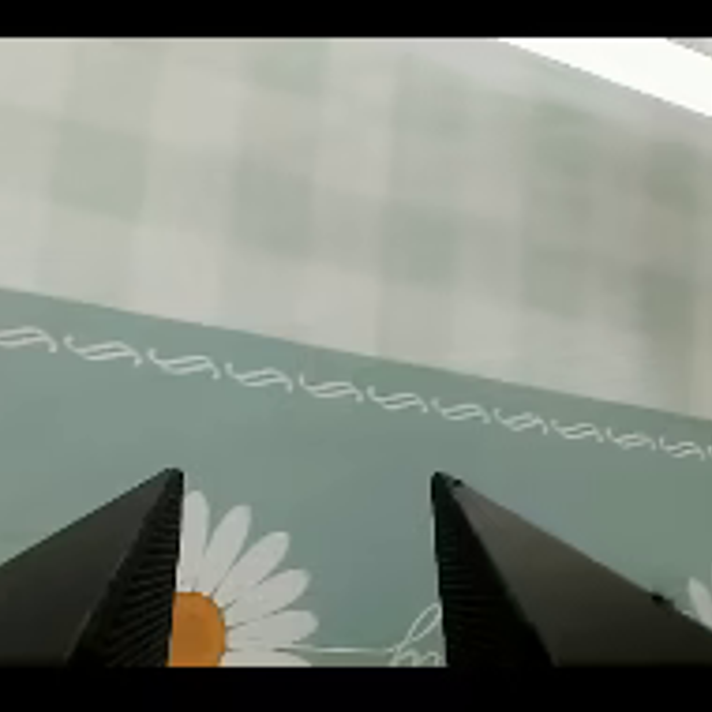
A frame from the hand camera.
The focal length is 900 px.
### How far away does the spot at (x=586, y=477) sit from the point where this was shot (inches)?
18.0

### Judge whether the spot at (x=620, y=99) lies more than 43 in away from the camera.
no

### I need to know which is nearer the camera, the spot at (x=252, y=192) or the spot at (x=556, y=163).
spot at (x=252, y=192)

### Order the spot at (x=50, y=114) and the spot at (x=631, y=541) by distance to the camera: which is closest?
spot at (x=50, y=114)

